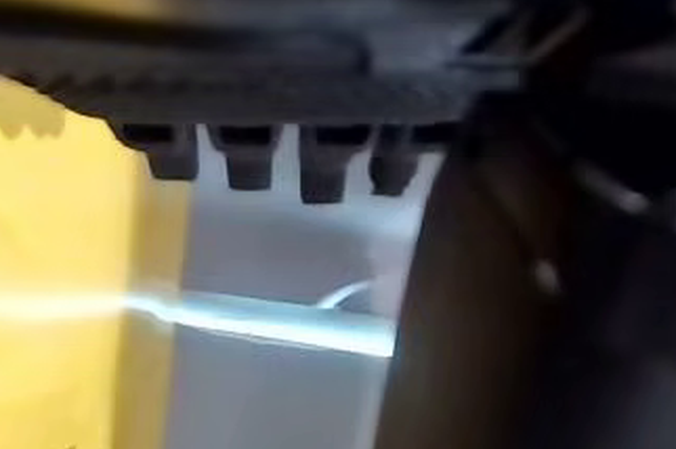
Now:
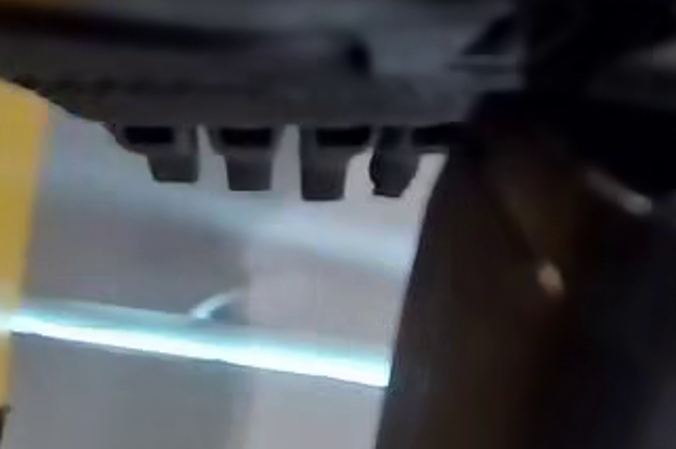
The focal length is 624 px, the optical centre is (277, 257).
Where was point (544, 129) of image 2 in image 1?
on the gripper
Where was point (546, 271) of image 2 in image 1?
on the gripper
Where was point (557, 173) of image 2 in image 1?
on the gripper
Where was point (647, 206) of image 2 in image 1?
on the gripper
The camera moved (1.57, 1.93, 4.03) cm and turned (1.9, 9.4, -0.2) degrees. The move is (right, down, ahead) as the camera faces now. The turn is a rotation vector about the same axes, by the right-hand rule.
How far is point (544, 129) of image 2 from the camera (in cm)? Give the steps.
Same point in image 1: it moves with the camera, so can't triangulate
Depth ≈ 5.0 cm
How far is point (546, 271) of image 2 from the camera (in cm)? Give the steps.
Same point in image 1: it moves with the camera, so can't triangulate
Depth ≈ 4.5 cm
